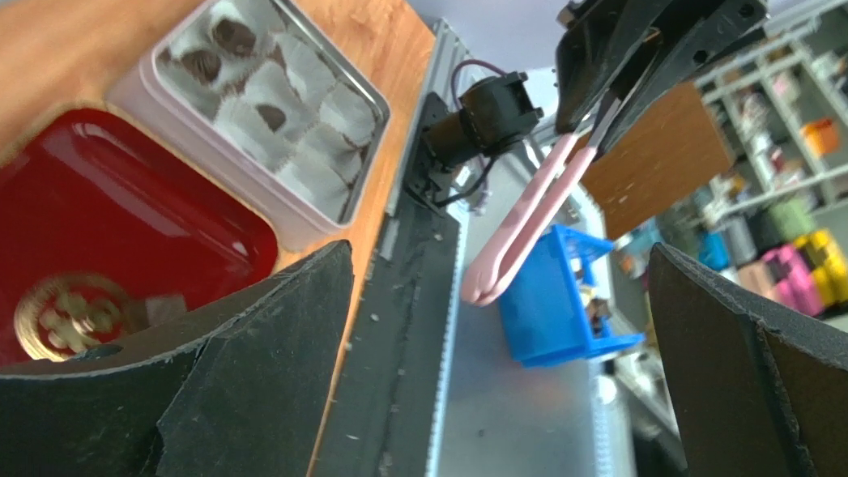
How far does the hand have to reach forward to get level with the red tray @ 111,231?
10.4 cm
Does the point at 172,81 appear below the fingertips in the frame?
no
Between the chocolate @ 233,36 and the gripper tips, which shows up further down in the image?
the gripper tips
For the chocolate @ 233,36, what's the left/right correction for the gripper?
left by 22.9 cm
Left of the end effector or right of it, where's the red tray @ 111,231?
left
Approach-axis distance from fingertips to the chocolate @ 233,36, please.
30.0 cm
